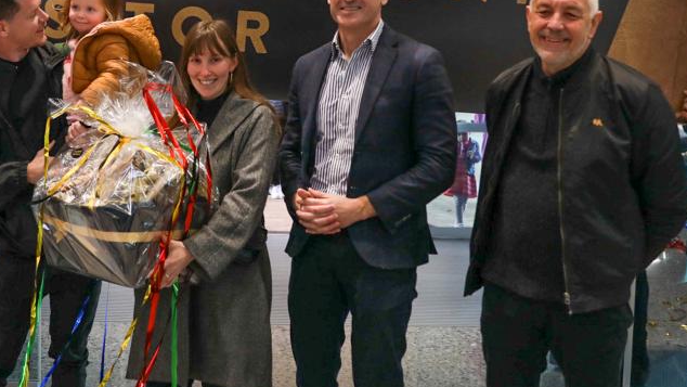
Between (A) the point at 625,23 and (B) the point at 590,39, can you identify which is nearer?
(B) the point at 590,39

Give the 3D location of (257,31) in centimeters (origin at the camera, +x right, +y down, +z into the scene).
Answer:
(-30, -57, 348)

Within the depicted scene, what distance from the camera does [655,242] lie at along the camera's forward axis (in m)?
2.64

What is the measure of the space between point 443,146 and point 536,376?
0.68m

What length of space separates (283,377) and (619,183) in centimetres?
213

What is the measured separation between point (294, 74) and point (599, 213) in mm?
989

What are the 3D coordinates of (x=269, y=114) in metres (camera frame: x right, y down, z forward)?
(-0.21, -0.22, 2.81)

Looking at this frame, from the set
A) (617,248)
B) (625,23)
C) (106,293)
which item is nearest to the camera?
(617,248)

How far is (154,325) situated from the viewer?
2.83 meters

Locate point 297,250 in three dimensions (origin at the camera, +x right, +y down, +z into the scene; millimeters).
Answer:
(-132, 164, 2850)

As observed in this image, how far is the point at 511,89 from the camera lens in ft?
8.93

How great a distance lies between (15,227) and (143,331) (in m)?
0.49

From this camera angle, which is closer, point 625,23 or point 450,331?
point 625,23

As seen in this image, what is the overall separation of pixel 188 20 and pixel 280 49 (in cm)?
34

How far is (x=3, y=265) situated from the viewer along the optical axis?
2.96m

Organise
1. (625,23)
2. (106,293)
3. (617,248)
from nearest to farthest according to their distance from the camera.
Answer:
1. (617,248)
2. (625,23)
3. (106,293)

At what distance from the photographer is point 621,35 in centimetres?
345

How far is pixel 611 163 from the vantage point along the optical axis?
99.4 inches

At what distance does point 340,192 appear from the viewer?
280cm

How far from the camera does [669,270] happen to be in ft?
14.1

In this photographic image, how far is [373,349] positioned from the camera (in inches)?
110

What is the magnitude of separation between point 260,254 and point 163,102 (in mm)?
533

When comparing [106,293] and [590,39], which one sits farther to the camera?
[106,293]
